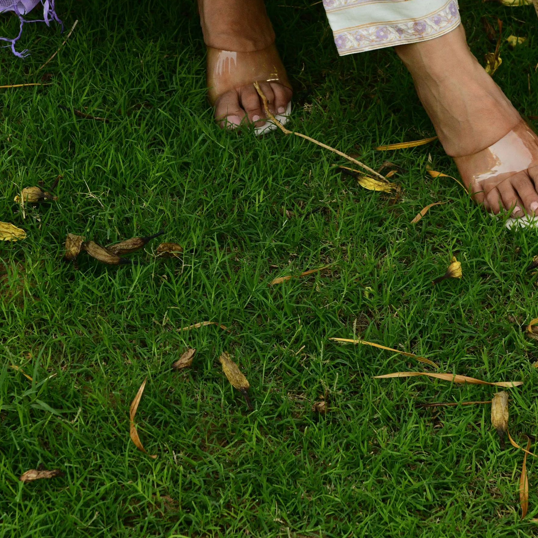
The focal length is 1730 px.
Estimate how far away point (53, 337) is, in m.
1.714
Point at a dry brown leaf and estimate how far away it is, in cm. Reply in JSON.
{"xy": [446, 378], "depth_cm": 169.4}
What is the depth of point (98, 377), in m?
1.678
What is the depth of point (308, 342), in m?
1.733
